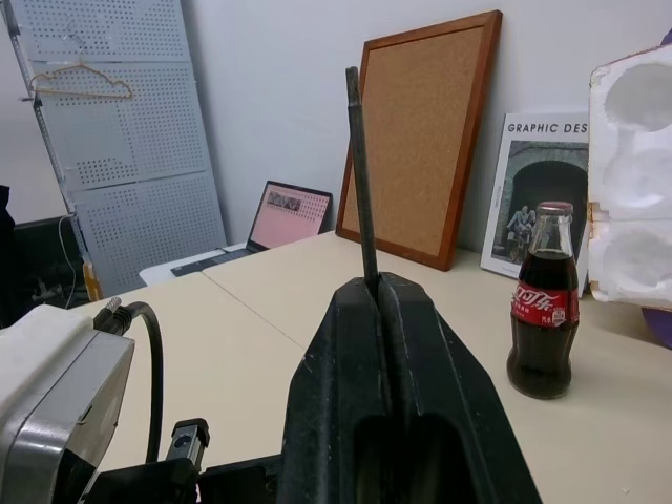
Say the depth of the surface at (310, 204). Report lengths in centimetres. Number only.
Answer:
108.5
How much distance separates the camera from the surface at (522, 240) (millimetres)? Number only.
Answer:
607
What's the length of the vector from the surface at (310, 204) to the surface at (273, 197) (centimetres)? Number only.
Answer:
19.5
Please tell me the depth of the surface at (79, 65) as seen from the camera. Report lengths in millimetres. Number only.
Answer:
1280
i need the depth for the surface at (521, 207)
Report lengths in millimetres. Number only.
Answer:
606
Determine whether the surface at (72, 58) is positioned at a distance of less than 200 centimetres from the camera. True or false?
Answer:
true
